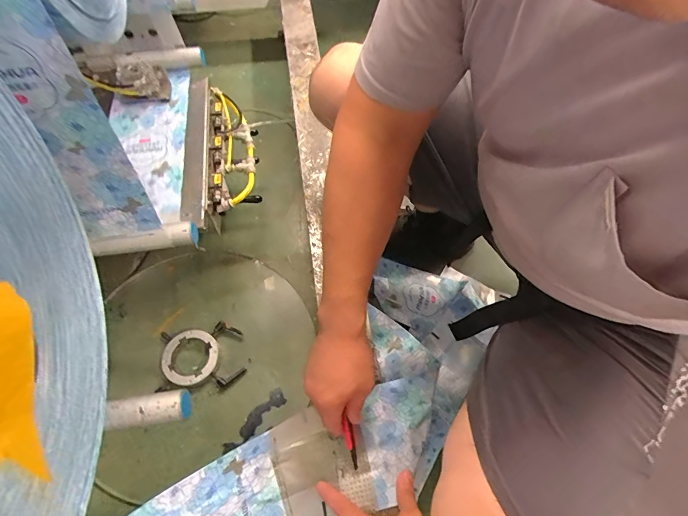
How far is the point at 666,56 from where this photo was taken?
6.42 inches

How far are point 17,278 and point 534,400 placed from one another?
0.497 metres

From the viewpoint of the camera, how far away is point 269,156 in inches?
38.60

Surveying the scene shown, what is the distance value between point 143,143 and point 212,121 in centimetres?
14.6

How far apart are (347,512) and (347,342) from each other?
0.740 ft

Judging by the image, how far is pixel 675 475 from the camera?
0.188 m

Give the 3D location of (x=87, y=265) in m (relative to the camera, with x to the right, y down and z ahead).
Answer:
(-0.260, 0.008, 0.376)

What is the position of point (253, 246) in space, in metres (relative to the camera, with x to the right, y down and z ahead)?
(-0.212, -0.028, 0.866)

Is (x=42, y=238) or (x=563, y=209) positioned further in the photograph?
(x=42, y=238)

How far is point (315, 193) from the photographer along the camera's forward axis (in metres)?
0.716

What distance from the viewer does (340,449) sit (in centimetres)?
51.5

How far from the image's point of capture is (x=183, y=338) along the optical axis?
2.475ft

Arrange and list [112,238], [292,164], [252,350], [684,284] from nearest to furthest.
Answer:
[684,284] → [112,238] → [252,350] → [292,164]

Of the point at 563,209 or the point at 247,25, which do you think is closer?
the point at 563,209

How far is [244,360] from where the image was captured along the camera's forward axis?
2.445 feet

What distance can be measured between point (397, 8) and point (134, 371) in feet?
2.437

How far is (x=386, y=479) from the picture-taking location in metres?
0.498

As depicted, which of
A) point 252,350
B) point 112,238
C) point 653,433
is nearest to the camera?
point 653,433

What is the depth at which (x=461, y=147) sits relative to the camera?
1.732 ft

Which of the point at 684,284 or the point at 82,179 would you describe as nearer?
the point at 684,284

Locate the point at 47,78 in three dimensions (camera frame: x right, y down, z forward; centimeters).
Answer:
(-30.8, -18.6, 38.6)

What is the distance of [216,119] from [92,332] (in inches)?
22.23

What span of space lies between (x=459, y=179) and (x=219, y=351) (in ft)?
1.823
